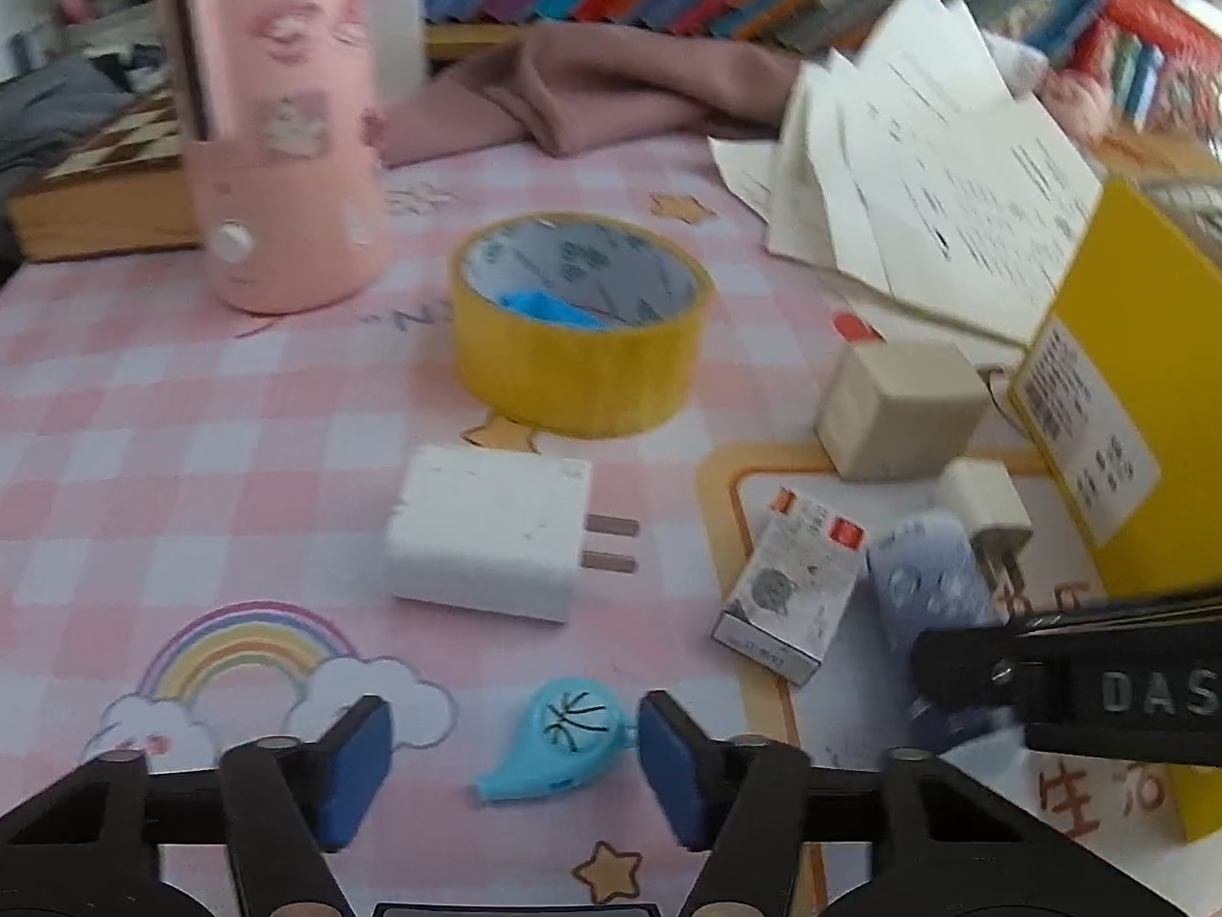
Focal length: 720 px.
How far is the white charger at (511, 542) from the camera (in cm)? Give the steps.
True size ≈ 4.4 cm
Opposite edges: (501, 612), (525, 454)
Apparent size = √((525 - 501)² + (612 - 454)²) = 160 px
Depth = focal length · true size / apparent size = 720 · 4.4 / 160 = 19.8 cm
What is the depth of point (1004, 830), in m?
0.069
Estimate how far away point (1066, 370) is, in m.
0.227
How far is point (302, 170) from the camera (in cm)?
24.0
